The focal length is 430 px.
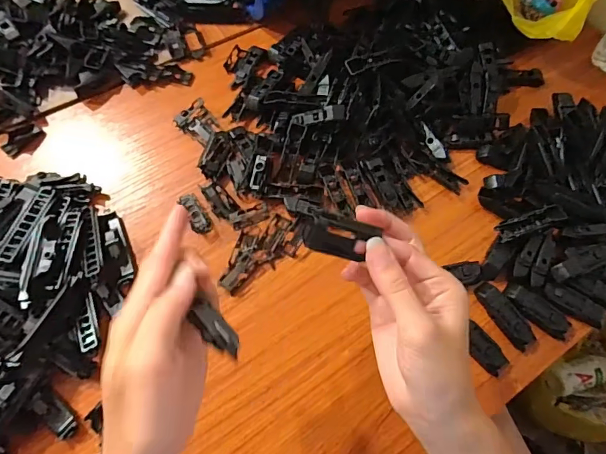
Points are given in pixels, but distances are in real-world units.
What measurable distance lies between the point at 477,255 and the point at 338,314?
0.506ft

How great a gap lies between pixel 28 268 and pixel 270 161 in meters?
0.227

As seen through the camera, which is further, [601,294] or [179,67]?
[179,67]

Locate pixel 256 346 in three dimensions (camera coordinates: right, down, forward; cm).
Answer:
(-3.9, 10.6, 40.8)

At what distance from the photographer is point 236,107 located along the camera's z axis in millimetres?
493

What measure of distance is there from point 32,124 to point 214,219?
232 millimetres

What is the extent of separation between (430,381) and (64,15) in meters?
0.575

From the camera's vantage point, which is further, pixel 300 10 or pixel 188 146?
pixel 300 10

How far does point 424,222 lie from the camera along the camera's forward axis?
44.8 cm

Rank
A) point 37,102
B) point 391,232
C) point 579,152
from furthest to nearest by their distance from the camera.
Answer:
point 37,102, point 579,152, point 391,232

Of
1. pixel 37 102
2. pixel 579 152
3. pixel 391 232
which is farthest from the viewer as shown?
pixel 37 102

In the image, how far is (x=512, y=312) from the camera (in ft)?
1.291

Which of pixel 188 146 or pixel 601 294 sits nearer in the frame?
pixel 601 294

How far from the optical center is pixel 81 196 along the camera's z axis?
45.3 cm

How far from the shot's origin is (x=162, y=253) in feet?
0.859

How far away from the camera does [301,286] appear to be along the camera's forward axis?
0.427 meters

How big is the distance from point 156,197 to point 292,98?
0.576ft

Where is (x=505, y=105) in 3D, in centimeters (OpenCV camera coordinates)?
(25.0, -15.0, 49.8)

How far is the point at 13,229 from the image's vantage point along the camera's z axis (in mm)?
421

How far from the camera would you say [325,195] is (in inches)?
17.87

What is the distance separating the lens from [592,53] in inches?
20.43

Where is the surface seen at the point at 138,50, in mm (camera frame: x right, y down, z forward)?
(-193, -211, 525)

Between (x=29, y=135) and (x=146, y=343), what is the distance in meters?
0.377
